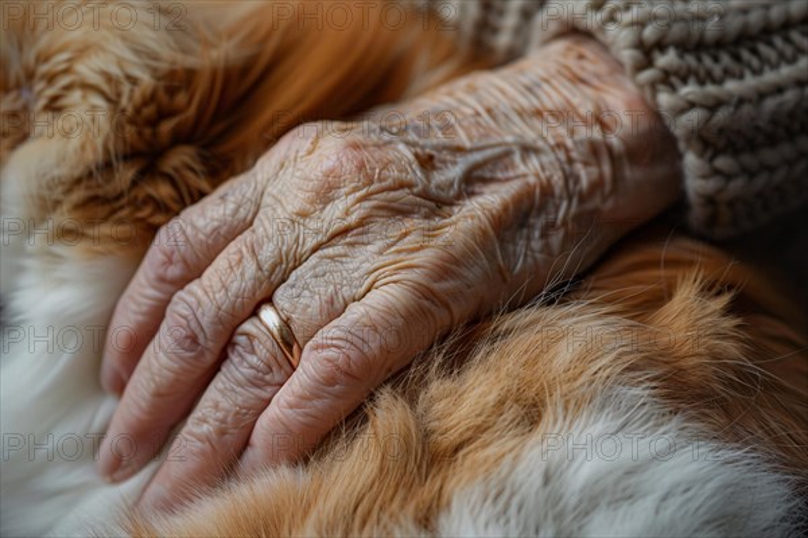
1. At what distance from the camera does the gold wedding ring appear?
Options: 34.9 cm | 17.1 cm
34.9 cm
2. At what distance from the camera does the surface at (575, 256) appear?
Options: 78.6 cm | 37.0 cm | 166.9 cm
37.0 cm
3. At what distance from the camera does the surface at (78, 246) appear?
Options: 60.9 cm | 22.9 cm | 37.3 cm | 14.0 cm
37.3 cm
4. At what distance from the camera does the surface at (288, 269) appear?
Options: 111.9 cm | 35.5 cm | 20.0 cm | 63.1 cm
35.5 cm
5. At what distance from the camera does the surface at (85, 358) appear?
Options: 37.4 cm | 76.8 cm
37.4 cm
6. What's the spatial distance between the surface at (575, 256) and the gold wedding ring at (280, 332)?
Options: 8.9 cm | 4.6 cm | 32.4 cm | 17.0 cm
8.9 cm
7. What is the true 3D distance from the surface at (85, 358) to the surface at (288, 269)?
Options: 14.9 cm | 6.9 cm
6.9 cm
